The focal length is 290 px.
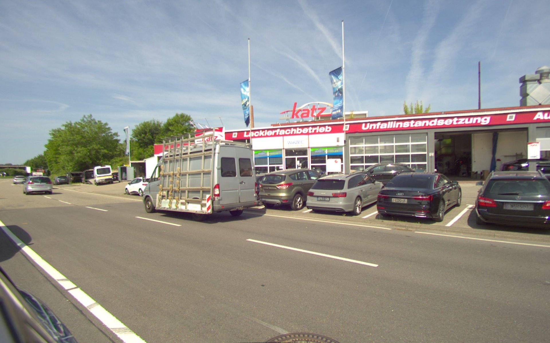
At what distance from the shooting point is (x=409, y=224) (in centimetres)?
818

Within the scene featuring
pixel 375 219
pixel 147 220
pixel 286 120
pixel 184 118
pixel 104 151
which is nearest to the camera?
pixel 375 219

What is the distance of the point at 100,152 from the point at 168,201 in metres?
53.7

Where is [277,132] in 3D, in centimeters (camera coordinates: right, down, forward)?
(57, -300, 2311)

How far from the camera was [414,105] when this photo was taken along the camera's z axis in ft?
129

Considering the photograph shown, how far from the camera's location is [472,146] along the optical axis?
86.7ft

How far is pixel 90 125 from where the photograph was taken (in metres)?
56.2

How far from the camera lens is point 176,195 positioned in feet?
33.7

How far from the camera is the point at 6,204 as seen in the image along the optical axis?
16584mm

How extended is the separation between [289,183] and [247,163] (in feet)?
7.28

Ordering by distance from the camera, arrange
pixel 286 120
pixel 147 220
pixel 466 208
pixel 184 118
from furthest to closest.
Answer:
pixel 184 118 > pixel 286 120 > pixel 466 208 > pixel 147 220

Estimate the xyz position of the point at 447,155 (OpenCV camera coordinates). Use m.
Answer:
(20.90, -1.72, 33.90)

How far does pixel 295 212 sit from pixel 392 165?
34.9ft

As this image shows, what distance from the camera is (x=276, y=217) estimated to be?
34.3 ft

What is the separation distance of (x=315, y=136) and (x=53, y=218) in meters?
16.9

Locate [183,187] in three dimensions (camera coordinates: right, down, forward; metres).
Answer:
(-3.07, 0.57, 10.07)

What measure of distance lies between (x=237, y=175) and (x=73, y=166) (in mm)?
60499

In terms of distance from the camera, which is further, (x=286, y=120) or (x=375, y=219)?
(x=286, y=120)

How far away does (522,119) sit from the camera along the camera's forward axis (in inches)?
706

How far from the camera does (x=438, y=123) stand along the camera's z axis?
63.7 ft

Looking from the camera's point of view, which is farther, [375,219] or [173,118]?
[173,118]

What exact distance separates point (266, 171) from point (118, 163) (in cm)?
5500

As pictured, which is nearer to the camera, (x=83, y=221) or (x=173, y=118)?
(x=83, y=221)
